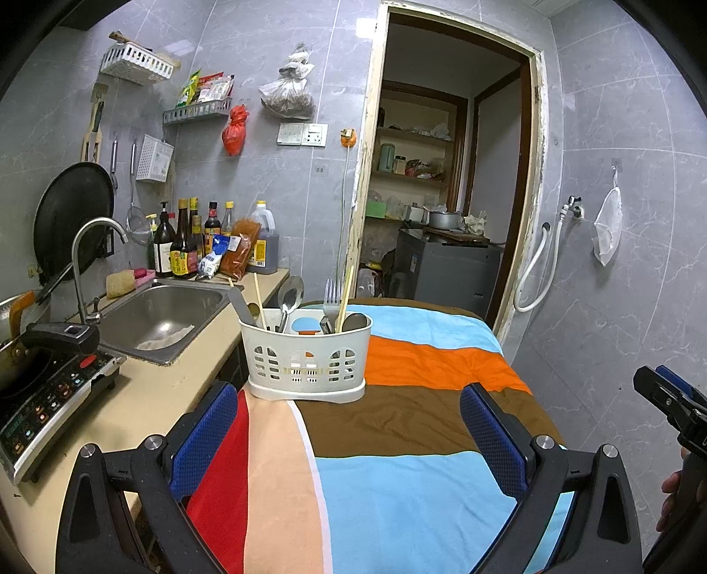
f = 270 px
Find a striped cloth and give the pixel. -> [397, 464]
Does this frame include the white caddy? (Y/N) -> Y
